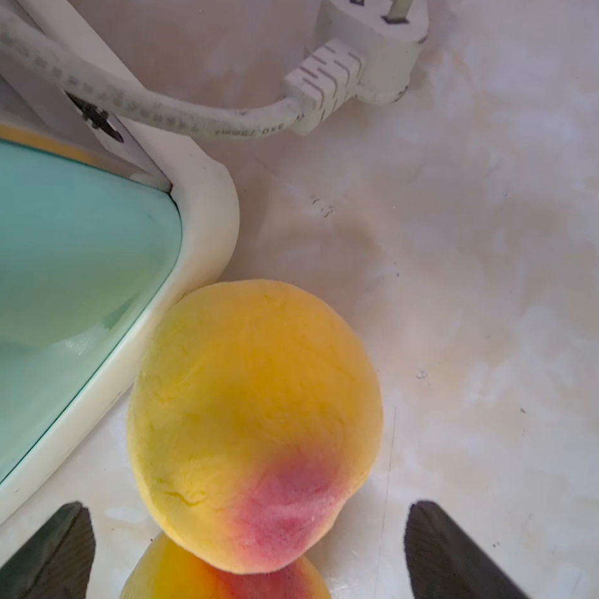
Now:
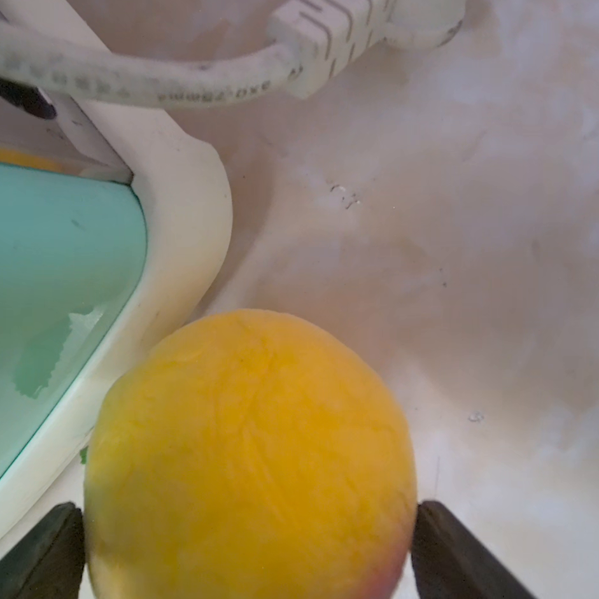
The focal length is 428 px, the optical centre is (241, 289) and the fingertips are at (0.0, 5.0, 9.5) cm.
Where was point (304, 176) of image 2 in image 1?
[292, 191]
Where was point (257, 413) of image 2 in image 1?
[267, 356]
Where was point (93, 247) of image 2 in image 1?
[148, 236]
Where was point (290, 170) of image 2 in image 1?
[281, 187]
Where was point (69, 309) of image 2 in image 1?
[120, 286]
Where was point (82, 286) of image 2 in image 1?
[138, 265]
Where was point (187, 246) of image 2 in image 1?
[209, 240]
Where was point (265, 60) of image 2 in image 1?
[280, 109]
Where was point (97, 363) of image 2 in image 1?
[136, 332]
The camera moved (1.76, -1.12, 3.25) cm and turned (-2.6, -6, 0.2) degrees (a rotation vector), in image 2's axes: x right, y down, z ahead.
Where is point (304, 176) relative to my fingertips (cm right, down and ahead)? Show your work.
Same point in image 1: (292, 191)
Lens distortion: small
Without the rotation = (292, 191) rotated by (2.6, 6, -0.2) degrees = (339, 168)
Disparity in x = 339 - 304 = 35 px
Pixels from centre = 339 - 241 = 98 px
Depth = (focal length × move right - pixels from centre × move ahead) / disparity = (428 × 1.76 - 98 × 3.25) / 35 = (753.28 - 318.5) / 35 = 434.78 / 35 = 12.4 cm
Right of the camera ≈ 1.8 cm
Down from the camera ≈ -3.1 cm
Offset = (right, down, depth) - fingertips = (1.8, -3.1, 12.4) - (0.0, 5.0, 9.5) = (1.8, -8.1, 2.9) cm
Would closing now pinch that exact spot? no
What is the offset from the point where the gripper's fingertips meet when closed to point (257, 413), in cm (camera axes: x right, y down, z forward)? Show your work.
Same point in image 1: (267, 356)
Lens distortion: small
Without the rotation = (267, 356) rotated by (2.6, 6, -0.2) degrees = (312, 337)
Disparity in y = 337 - 413 = -76 px
Pixels from centre = 337 - 289 = 48 px
Depth = (focal length × move down - pixels from centre × move ahead) / disparity = (428 × (-1.12) - 48 × 3.25) / (-76) = (-479.36 - 156) / (-76) = -635.36 / (-76) = 8.4 cm
Right of the camera = (x - centre x) × depth / focal length = (257 - 241) × 8.4 / 428 = 0.3 cm
Down from the camera = (y - centre y) × depth / focal length = (413 - 289) × 8.4 / 428 = 2.4 cm
Offset = (right, down, depth) - fingertips = (0.3, 2.4, 8.4) - (0.0, 5.0, 9.5) = (0.3, -2.6, -1.1) cm
Would closing now pinch that exact spot? no
